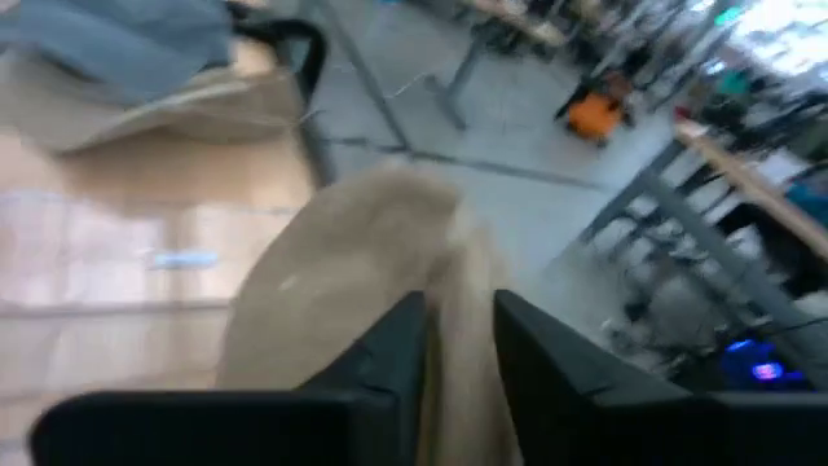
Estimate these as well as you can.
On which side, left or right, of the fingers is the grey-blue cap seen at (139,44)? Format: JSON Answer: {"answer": "left"}
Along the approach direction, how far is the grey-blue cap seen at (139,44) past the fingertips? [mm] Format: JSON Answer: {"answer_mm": 340}
